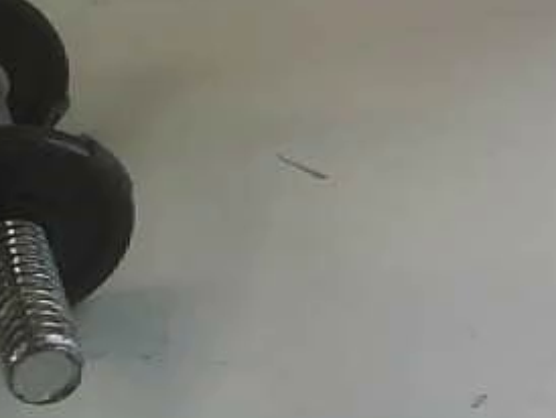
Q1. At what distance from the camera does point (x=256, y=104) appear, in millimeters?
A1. 553

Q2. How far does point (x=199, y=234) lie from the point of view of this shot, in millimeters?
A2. 452

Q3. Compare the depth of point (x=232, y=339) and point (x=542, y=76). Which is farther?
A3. point (x=542, y=76)

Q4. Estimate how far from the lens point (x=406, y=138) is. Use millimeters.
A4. 499

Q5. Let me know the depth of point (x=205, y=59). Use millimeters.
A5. 616

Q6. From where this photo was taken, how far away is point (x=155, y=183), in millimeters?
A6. 496

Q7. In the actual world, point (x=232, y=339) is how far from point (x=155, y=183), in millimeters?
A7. 133

